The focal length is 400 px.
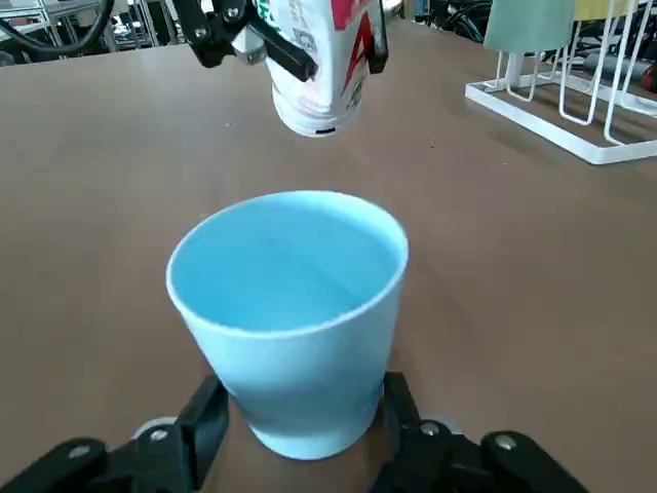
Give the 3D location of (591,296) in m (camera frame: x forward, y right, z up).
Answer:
(0.213, 0.142, -0.026)

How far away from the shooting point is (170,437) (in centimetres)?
10.4

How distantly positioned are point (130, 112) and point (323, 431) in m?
0.569

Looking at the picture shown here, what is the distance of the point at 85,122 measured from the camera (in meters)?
0.538

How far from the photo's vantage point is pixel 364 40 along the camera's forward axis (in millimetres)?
188

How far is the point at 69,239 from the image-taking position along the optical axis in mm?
303

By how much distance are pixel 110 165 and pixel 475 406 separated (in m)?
0.409

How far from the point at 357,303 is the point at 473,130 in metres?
0.315

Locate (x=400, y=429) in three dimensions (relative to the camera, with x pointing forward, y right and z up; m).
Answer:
(0.109, 0.020, -0.050)

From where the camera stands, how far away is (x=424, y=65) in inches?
25.44

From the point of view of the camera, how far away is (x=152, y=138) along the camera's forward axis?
1.544 feet

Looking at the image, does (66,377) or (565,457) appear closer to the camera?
(565,457)

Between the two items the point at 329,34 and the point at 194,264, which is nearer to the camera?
the point at 194,264

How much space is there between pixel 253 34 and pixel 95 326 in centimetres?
17.8

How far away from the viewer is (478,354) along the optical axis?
189 millimetres

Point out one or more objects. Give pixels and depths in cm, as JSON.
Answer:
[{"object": "bottle", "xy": [319, 62], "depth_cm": 18.2}]

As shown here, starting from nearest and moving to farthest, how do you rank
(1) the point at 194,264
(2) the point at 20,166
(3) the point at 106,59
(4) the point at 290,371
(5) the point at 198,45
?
(4) the point at 290,371 < (1) the point at 194,264 < (5) the point at 198,45 < (2) the point at 20,166 < (3) the point at 106,59

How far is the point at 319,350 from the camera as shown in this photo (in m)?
0.107
